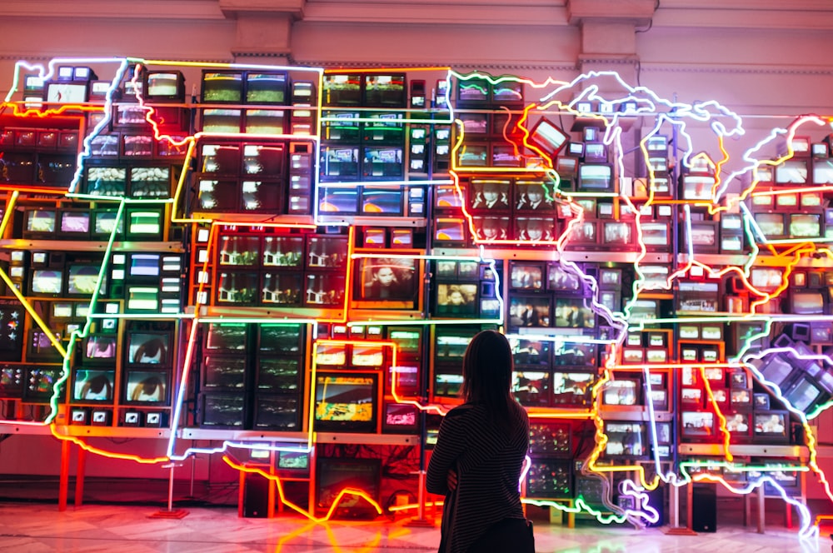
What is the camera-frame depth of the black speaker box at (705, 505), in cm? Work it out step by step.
Edges: (704, 483), (704, 532)
Physical span across the view ~ 36.4 cm
Span in pixels = 532 - 483 = 49 px
Focal length ~ 740 px
Distance = focal length * physical span / span in pixels = 740 * 36.4 / 49 = 549.7 cm
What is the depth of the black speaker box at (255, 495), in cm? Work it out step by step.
Edges: (255, 473), (254, 517)
Physical span across the view ~ 33.7 cm
Span in pixels = sqrt((255 - 254)**2 + (517 - 473)**2) = 44 px
Distance = focal length * physical span / span in pixels = 740 * 33.7 / 44 = 566.8 cm
